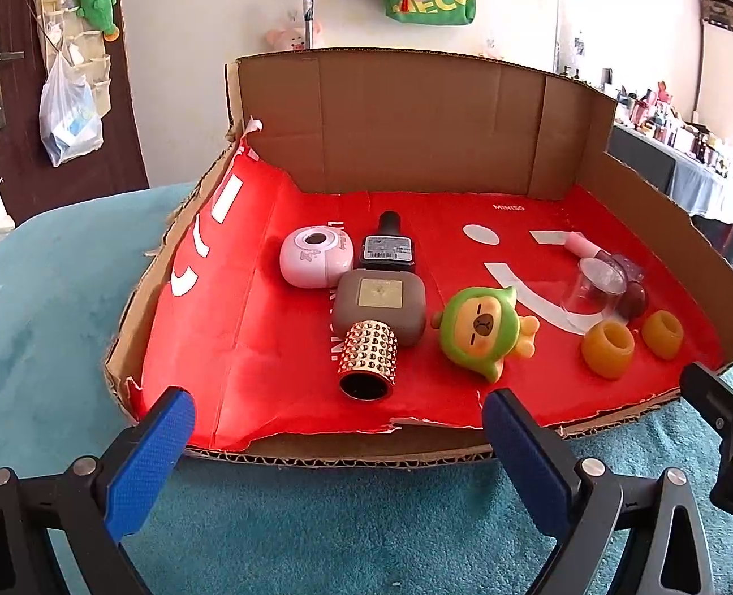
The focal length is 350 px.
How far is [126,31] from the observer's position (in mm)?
781

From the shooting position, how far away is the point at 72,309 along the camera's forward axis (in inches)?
7.47

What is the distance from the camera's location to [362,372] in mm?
146

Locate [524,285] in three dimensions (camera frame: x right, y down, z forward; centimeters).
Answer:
(11.1, -0.8, 22.8)

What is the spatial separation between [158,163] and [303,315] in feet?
4.599

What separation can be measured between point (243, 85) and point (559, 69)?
5.202 ft

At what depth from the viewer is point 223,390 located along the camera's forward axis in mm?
142

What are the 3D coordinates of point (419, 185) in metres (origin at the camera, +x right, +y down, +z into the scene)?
(0.053, -0.109, 0.326)

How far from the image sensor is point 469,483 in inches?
5.09

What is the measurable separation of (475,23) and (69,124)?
1407 millimetres

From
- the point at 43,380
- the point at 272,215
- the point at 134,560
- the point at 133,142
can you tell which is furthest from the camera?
the point at 133,142

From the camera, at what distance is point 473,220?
29.5cm

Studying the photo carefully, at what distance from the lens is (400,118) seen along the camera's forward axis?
0.924ft

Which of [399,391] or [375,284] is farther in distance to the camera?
[375,284]

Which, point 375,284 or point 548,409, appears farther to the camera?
point 375,284

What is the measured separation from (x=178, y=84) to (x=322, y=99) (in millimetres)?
1169

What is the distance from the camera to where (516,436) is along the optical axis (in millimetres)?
86

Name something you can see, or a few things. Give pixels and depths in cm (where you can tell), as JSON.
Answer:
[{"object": "cardboard tray", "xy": [423, 119], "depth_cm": 28.3}, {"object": "grey box", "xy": [379, 305], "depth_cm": 17.7}, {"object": "teal blanket", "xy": [311, 542], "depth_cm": 10.8}, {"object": "black bottle", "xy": [388, 249], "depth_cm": 21.5}, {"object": "door", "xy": [21, 135]}, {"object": "pink round case", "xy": [314, 256], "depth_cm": 20.0}]
